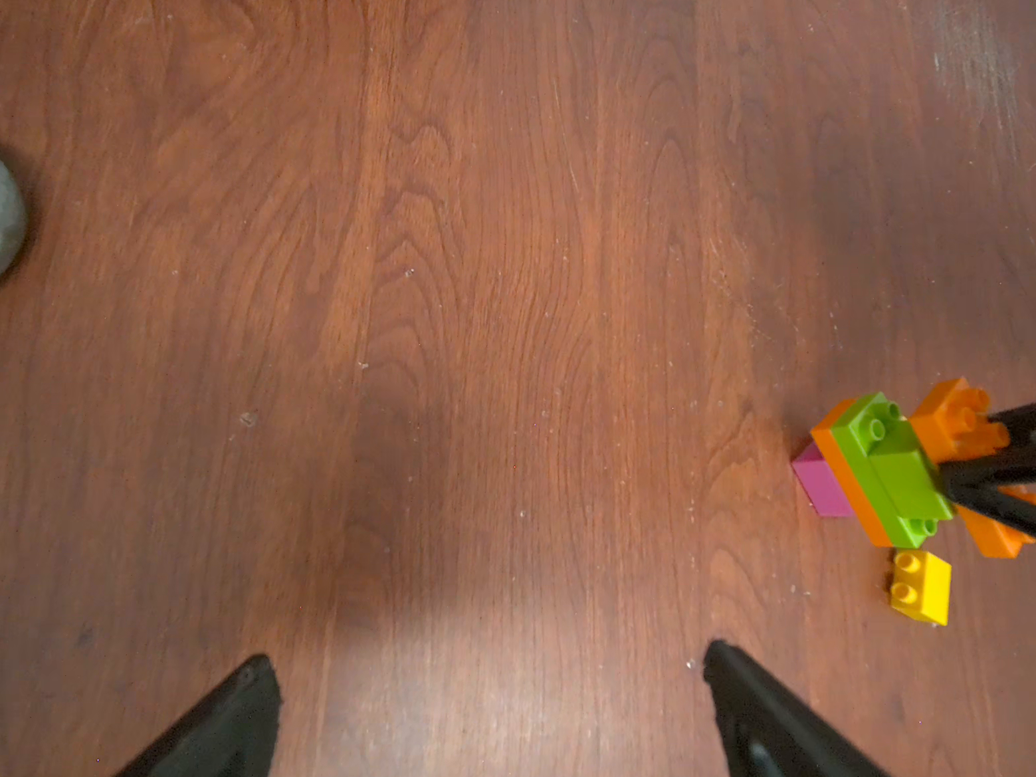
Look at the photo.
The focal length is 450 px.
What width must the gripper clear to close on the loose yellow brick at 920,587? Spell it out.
Three centimetres

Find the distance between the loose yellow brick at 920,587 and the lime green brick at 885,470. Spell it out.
Eight centimetres

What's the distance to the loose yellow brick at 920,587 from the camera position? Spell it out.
Twenty-four centimetres

